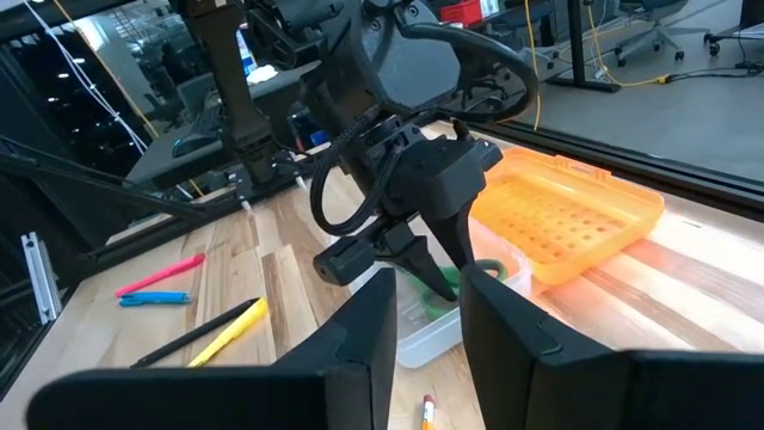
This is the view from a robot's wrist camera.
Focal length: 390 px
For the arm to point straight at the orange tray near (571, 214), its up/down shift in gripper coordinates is 8.2 cm down.
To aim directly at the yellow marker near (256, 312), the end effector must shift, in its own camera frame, down.
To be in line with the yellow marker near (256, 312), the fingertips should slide 15.4 cm left.
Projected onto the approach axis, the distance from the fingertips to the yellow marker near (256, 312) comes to 25.7 cm.
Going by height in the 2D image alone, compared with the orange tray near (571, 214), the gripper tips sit lower.
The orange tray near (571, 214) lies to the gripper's right.
